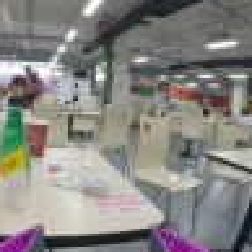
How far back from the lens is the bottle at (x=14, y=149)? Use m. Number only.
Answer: 0.4
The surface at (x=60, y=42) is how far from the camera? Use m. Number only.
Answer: 7.4
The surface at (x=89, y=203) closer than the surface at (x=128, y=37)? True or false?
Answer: true
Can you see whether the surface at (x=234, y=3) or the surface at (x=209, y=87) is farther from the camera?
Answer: surface at (x=209, y=87)
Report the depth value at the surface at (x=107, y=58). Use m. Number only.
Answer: 7.2
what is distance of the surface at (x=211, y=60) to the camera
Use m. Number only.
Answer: 8.1
